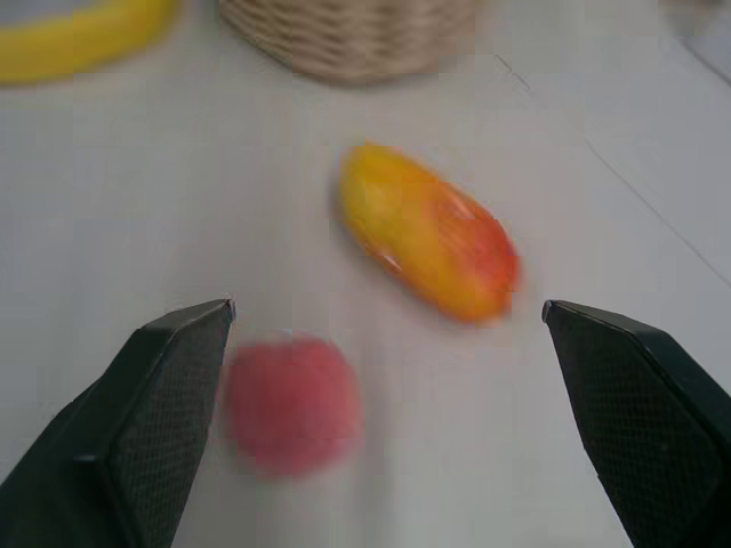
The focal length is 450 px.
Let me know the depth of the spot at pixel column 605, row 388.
78 millimeters.
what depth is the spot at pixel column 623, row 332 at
74 millimeters.
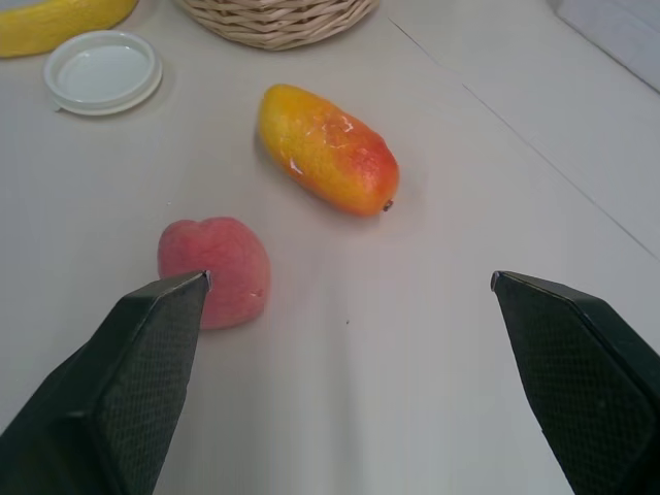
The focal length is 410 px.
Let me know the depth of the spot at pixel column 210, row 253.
205 millimeters.
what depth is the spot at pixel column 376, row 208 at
251 millimeters.
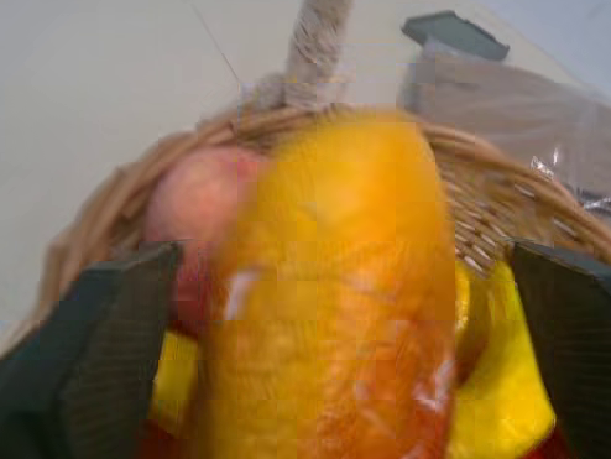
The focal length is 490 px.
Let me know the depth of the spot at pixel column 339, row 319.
88 millimeters.
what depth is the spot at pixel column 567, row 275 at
81 millimeters.
